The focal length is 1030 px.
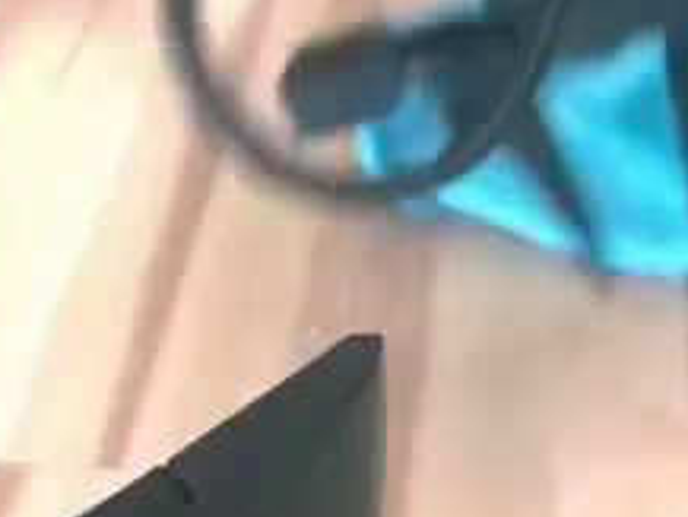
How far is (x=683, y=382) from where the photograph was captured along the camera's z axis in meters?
0.325

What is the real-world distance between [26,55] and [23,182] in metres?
0.083

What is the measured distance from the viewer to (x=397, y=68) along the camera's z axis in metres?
0.273

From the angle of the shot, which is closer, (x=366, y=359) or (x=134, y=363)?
(x=366, y=359)

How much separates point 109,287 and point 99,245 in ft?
0.072

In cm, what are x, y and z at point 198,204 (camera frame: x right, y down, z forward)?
(-5.4, -2.1, 40.4)

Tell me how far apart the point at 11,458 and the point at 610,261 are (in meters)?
0.206

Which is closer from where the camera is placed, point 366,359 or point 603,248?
point 366,359

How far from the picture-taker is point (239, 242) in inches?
15.32

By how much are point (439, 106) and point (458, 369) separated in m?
0.096

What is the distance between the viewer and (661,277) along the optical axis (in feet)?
1.155

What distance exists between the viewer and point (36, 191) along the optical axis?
419mm

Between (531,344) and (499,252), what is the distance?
4.1 cm

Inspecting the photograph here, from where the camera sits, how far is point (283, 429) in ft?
0.273

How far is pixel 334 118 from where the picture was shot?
0.278 meters

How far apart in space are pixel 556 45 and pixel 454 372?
12.3 cm

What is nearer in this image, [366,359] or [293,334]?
[366,359]

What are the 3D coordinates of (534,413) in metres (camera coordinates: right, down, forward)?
(0.061, 0.049, 0.325)

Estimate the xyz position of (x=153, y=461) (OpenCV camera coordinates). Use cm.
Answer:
(-5.7, 6.2, 33.5)

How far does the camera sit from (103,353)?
0.364 metres

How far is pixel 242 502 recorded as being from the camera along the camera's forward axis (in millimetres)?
71
